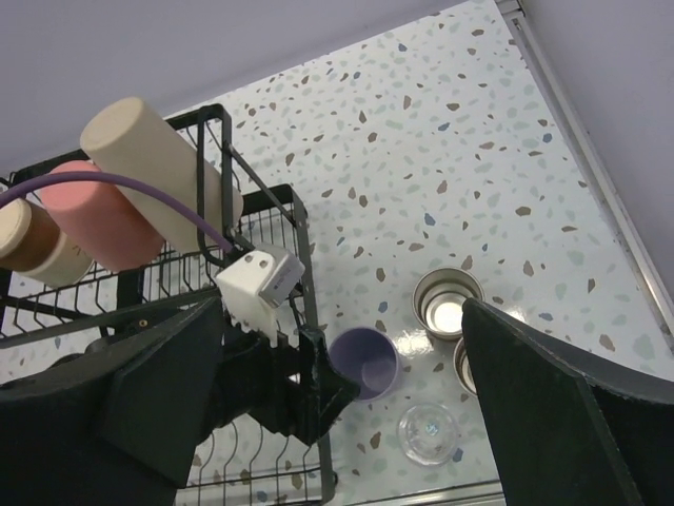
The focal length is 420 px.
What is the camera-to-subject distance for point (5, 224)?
38.4 cm

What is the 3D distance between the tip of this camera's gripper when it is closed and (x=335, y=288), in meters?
0.434

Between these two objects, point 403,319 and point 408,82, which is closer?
point 403,319

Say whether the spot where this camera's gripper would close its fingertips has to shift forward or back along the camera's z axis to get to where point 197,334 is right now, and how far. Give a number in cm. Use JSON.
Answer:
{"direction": "back", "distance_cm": 2.5}

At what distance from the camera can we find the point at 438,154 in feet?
2.008

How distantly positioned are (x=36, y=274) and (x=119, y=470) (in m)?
0.429

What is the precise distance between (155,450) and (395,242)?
1.652 ft

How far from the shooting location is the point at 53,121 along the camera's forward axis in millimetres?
805

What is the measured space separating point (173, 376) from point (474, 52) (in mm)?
704

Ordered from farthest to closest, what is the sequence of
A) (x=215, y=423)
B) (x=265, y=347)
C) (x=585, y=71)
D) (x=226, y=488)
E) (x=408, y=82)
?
1. (x=408, y=82)
2. (x=585, y=71)
3. (x=226, y=488)
4. (x=265, y=347)
5. (x=215, y=423)

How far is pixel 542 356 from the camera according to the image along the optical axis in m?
0.091

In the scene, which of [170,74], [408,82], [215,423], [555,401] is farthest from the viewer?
[170,74]

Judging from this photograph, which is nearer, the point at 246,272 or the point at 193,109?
the point at 246,272

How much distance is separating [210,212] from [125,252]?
108mm

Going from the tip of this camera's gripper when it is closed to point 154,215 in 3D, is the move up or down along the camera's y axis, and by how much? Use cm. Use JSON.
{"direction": "up", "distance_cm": 5.6}

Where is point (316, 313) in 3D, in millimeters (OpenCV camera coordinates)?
(-38, 72, 555)

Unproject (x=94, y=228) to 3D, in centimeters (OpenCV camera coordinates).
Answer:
(-22.1, -2.7, 36.2)

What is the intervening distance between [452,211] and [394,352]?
9.46 inches

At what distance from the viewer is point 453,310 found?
0.498 m

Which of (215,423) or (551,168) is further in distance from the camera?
(551,168)

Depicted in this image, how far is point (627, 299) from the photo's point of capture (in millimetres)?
480

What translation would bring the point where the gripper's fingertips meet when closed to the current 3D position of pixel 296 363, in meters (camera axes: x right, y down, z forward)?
(-0.038, 0.065, 0.183)

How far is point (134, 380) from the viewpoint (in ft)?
0.285

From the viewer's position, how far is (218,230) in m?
0.374

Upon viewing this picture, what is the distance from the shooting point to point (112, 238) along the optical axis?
0.381 m

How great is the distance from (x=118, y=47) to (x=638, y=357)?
87.9 cm

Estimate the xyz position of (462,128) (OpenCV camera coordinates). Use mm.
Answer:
(175, -195, 616)
